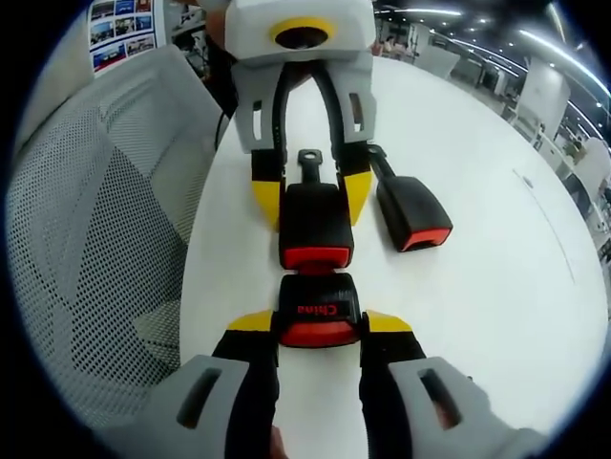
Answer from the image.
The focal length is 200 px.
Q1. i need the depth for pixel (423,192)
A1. The depth is 17.0 centimetres.

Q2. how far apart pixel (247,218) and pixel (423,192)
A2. About 16.9 centimetres.

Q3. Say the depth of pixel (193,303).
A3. About 13.3 centimetres.

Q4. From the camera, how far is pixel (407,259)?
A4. Roughly 16.5 centimetres.

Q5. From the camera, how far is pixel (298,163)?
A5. Estimated at 22.6 centimetres.

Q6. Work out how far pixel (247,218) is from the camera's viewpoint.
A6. Depth: 18.4 centimetres.

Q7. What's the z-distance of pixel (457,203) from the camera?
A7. 21.2 centimetres from the camera.

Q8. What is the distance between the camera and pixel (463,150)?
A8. Approximately 28.1 centimetres.

